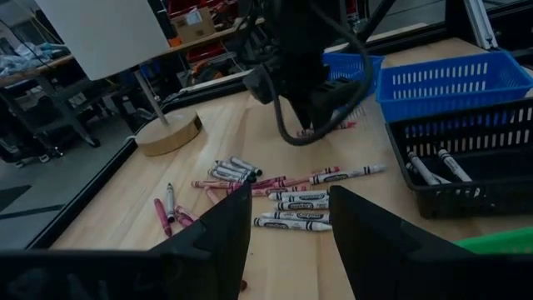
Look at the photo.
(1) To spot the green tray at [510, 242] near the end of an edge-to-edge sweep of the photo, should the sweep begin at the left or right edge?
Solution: left
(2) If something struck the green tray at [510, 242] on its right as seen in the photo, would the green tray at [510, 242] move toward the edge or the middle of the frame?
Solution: the middle
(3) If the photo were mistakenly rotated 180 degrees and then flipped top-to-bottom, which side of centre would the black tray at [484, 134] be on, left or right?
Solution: left
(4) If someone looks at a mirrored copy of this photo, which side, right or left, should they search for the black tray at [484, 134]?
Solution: left
